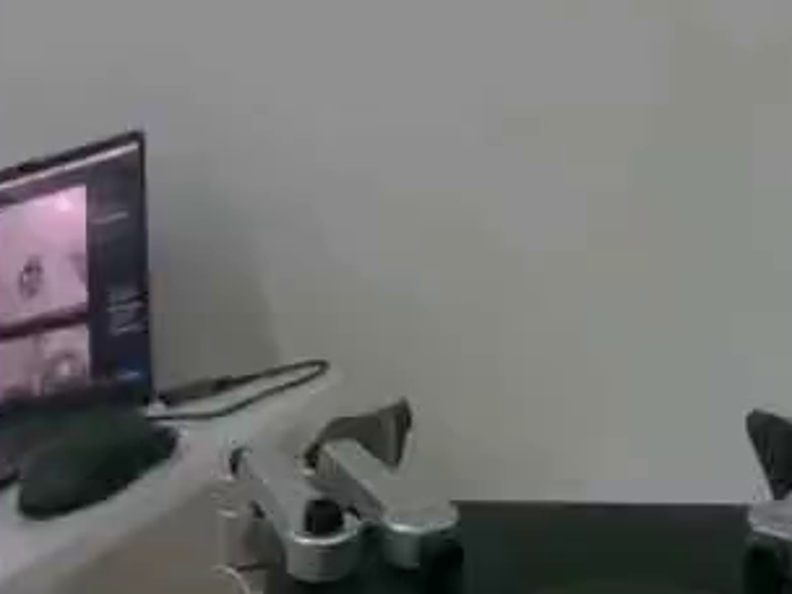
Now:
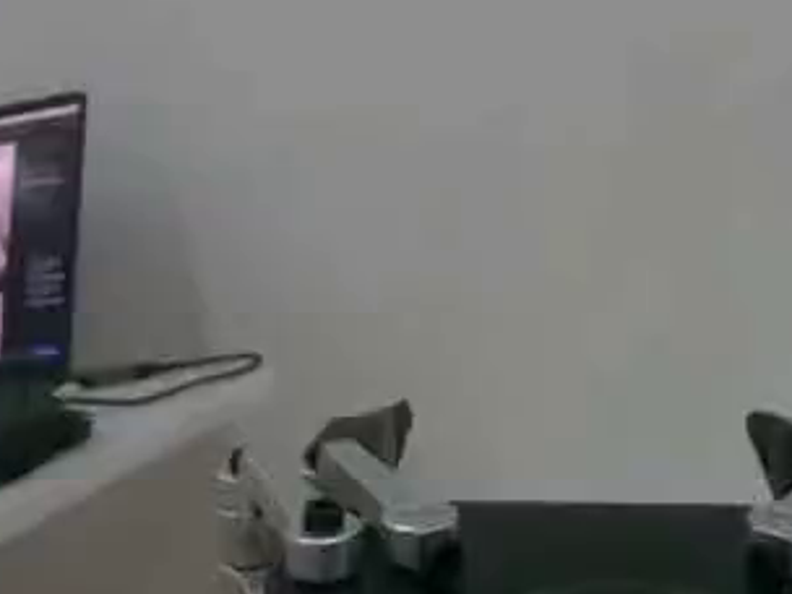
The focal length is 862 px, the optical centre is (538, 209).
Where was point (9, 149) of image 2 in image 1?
[79, 191]
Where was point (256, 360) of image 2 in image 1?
[323, 367]
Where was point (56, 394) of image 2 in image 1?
[144, 413]
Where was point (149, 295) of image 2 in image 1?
[220, 314]
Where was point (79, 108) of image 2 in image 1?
[138, 146]
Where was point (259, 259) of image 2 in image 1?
[317, 270]
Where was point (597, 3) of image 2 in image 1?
out of view
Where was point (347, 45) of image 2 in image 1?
[379, 59]
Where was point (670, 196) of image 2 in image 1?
[702, 174]
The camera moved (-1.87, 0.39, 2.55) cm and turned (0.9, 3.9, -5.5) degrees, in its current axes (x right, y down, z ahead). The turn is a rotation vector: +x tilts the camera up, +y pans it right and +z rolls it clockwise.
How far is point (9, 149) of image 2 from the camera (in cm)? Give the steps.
In image 1: (79, 191)
Lens distortion: small
With the camera's turn undone = (79, 191) rotated by (-0.9, -3.9, 5.5) degrees = (5, 156)
Parallax in y = 156 - 149 = 7 px, too small to triangulate
Estimated depth ≈ 75.2 cm
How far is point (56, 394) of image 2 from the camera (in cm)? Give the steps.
In image 1: (144, 413)
Lens distortion: small
With the camera's turn undone = (144, 413) rotated by (-0.9, -3.9, 5.5) degrees = (50, 392)
Parallax in x = 50 - 56 = -6 px, too small to triangulate
Estimated depth ≈ 65.6 cm
